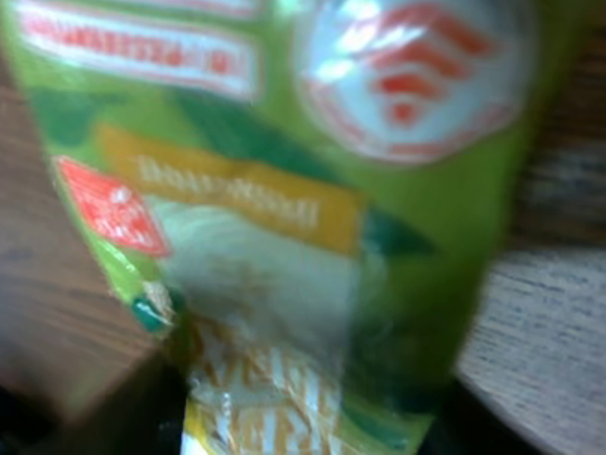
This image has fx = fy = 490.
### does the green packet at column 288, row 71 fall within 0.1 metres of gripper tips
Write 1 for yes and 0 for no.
1

